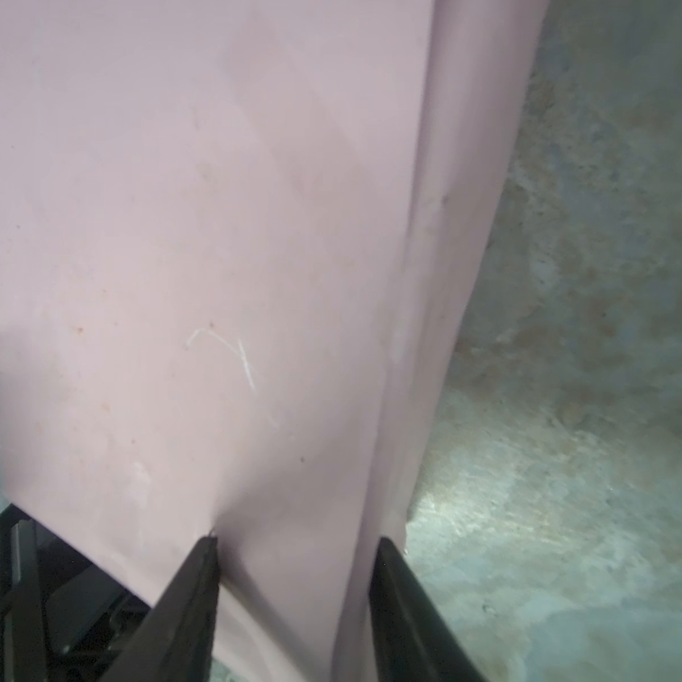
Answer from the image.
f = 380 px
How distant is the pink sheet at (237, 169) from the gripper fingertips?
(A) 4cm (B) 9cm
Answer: B
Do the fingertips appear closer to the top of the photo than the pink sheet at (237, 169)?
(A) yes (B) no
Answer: B
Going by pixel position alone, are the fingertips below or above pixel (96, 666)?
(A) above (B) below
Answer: A
